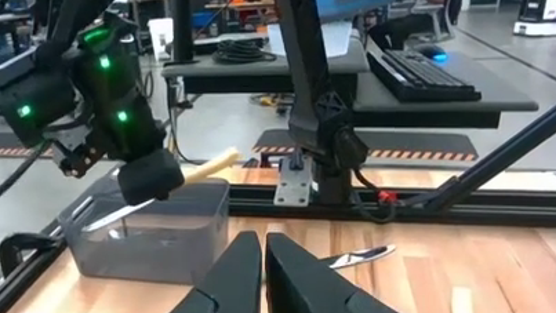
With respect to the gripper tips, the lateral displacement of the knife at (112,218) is 142 mm left.
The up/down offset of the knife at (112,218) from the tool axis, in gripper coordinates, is 178 mm down.
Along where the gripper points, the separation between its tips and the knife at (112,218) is 385 mm.
